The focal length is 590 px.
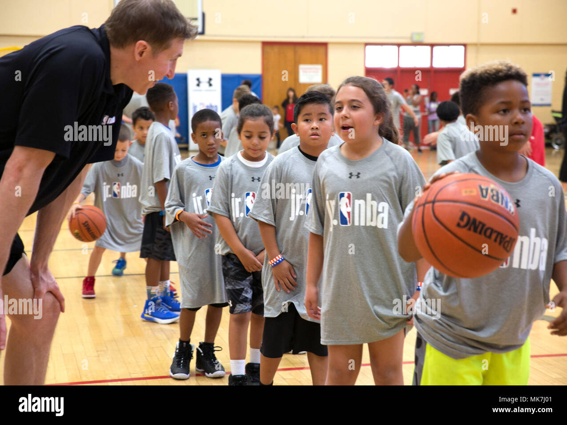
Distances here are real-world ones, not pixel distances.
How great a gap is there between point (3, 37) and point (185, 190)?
15007 millimetres

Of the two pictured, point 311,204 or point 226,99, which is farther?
point 226,99

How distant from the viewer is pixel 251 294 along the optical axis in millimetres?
3227

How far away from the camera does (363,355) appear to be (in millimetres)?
3877

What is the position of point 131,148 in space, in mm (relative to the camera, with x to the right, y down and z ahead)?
(-1505, -638, 5833)

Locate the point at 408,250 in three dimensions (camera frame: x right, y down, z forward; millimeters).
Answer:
(413, 126, 1939)

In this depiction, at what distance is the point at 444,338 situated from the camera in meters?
1.91

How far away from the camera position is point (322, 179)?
2.43m

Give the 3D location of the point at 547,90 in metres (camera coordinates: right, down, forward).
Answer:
(8.62, -4.00, 19.16)

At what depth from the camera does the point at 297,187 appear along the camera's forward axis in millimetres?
2877

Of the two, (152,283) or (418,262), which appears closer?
(418,262)

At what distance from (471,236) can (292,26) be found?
1700 cm

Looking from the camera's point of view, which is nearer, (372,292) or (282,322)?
(372,292)

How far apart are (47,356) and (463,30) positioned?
60.8ft

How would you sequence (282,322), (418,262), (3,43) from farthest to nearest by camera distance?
(3,43)
(282,322)
(418,262)

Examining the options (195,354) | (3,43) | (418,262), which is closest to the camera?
(418,262)

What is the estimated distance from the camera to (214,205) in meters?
3.27

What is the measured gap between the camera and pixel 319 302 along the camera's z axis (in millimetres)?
2628

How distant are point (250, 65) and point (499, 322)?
55.0 feet

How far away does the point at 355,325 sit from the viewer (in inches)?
90.4

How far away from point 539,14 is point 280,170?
18.6m

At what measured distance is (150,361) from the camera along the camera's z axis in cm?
372

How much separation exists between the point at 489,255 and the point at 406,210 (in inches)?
14.7
